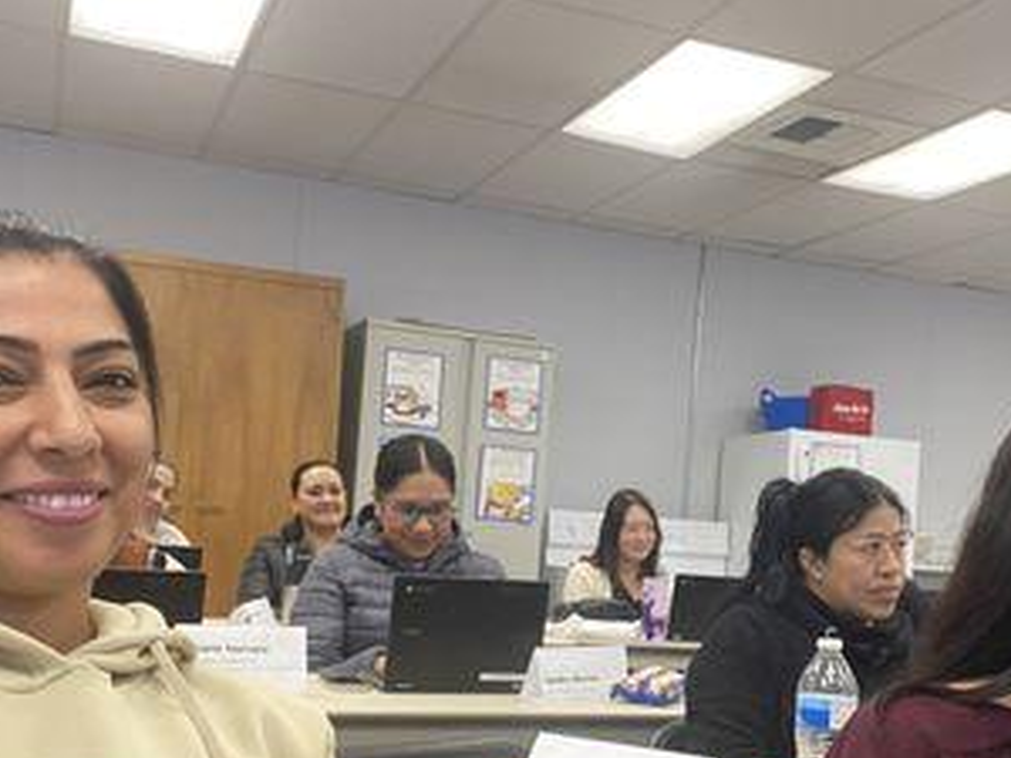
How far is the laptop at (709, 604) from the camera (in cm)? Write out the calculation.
Endpoints: (672, 590), (741, 590)
Real size ≈ 25.0 cm
Apparent size = 741 − 672 = 69 px
Focal length ≈ 1350 px
Depth = focal length × real size ÷ apparent size = 1350 × 25.0 ÷ 69 = 489.1 cm
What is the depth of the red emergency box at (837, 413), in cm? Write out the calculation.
Endpoints: (807, 409), (875, 409)
Real size ≈ 36.3 cm
Apparent size = 875 − 807 = 68 px
Depth = focal length × real size ÷ apparent size = 1350 × 36.3 ÷ 68 = 720.7 cm
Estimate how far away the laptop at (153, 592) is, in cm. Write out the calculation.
Endpoints: (93, 593), (204, 598)
Real size ≈ 25.8 cm
Apparent size = √((204 − 93)² + (598 − 593)²) = 111 px
Depth = focal length × real size ÷ apparent size = 1350 × 25.8 ÷ 111 = 313.8 cm
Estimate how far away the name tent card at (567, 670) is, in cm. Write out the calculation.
Endpoints: (526, 674), (626, 673)
Real size ≈ 24.9 cm
Apparent size = √((626 − 526)² + (674 − 673)²) = 100 px
Depth = focal length × real size ÷ apparent size = 1350 × 24.9 ÷ 100 = 336.1 cm
